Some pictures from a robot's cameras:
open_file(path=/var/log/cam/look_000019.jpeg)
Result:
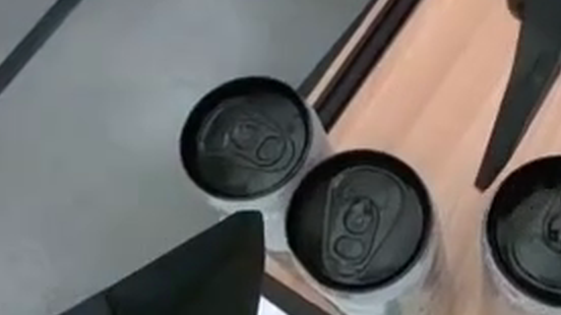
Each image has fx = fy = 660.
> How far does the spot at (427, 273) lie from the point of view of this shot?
24.8 centimetres
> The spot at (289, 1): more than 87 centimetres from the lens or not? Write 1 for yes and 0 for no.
1
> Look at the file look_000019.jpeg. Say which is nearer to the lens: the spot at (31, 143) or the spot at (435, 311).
the spot at (435, 311)
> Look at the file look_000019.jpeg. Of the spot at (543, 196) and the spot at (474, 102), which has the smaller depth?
the spot at (543, 196)
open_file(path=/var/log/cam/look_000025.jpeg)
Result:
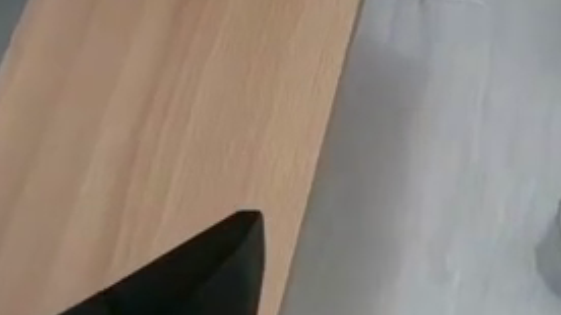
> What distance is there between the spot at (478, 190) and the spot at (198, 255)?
38.2 centimetres
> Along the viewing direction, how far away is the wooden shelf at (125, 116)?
35.8 centimetres
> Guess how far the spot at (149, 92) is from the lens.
35.8 centimetres
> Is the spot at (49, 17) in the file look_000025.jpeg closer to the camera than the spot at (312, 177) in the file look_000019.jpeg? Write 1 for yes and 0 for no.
0
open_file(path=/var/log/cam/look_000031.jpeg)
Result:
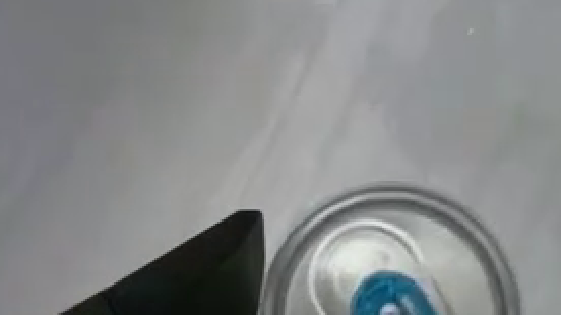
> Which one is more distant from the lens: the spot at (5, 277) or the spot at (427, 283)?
the spot at (5, 277)
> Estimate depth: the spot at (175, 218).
27.8 centimetres
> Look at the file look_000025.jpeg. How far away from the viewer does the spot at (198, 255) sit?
8.9 centimetres
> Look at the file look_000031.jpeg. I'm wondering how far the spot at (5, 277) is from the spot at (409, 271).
20.3 centimetres
